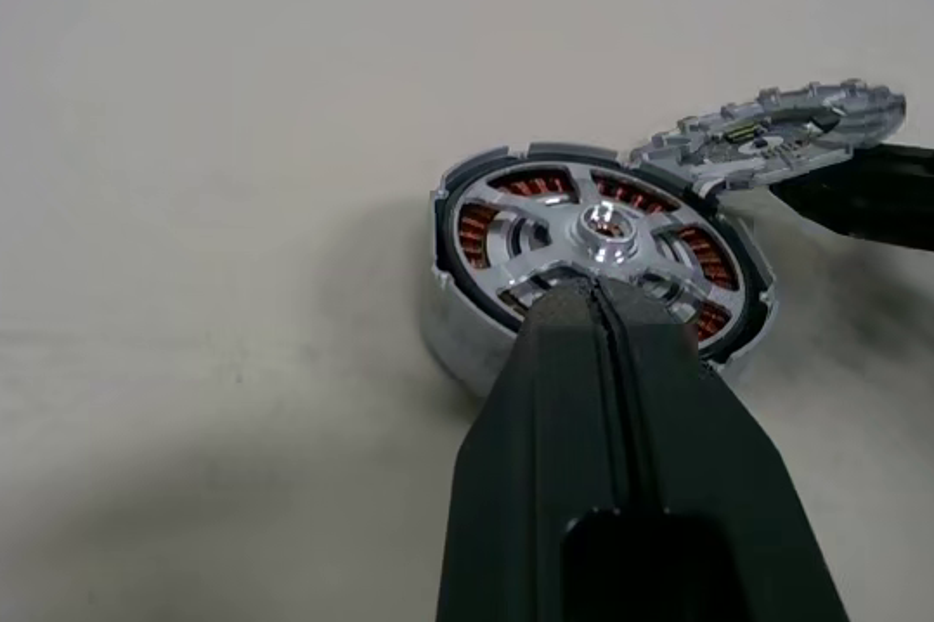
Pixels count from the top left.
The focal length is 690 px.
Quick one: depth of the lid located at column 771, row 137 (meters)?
0.210 meters

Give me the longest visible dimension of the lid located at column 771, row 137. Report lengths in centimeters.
7.8 centimeters

